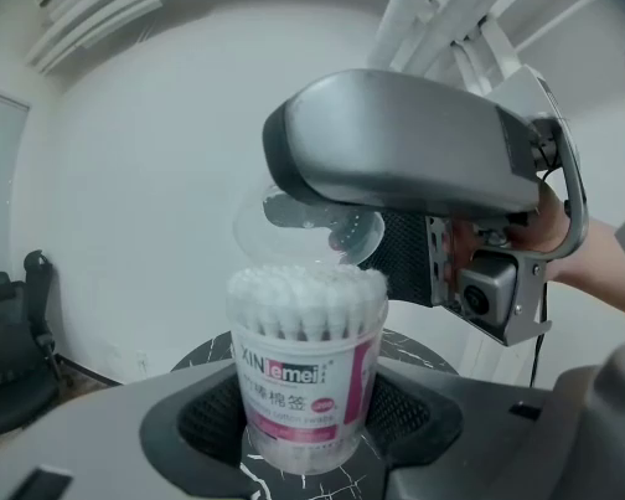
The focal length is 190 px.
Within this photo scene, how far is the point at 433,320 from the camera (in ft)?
3.029

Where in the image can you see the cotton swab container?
(306, 381)

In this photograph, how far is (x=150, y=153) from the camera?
2.546ft

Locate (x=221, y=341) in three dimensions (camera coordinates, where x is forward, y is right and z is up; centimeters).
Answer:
(58.0, -32.7, -32.6)

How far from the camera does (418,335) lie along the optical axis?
2.994 feet

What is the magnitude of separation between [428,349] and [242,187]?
1.005 meters

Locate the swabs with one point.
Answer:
(305,299)

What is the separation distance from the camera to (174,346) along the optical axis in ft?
2.702

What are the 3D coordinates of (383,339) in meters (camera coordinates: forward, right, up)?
(0.648, 0.277, -0.338)

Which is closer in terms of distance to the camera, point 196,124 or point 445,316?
point 196,124

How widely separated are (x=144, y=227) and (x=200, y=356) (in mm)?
775

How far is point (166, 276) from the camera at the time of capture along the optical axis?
0.808 m

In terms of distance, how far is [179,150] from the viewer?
78.5 cm

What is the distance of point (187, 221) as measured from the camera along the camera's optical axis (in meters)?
0.805

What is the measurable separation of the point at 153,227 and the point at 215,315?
566mm

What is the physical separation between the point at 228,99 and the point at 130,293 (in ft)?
3.909

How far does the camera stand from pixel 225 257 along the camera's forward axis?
0.824 m
